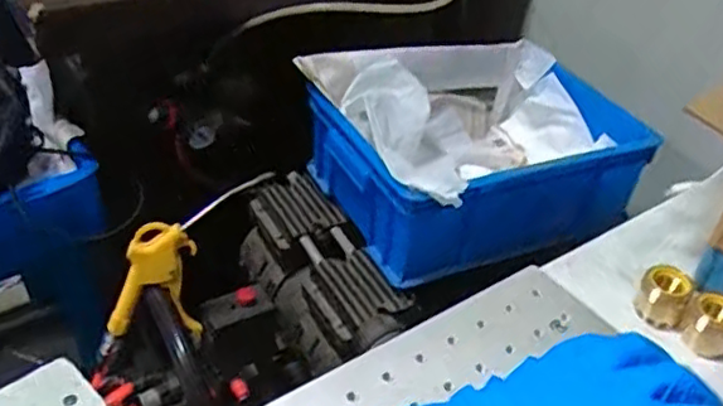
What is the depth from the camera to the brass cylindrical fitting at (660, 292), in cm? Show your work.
Edges: (676, 267), (649, 325)
Physical size across the view ≈ 4.1 cm
Size in pixels = √((676 - 649)² + (325 - 267)²) = 64 px
Focal length ≈ 740 px
Depth = focal length × physical size / size in pixels = 740 × 4.1 / 64 = 47.4 cm
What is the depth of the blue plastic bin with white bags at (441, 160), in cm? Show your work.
Edges: (313, 144), (662, 144)
Physical size across the view ≈ 41.3 cm
Size in pixels = 662 - 313 = 349 px
Depth = focal length × physical size / size in pixels = 740 × 41.3 / 349 = 87.6 cm
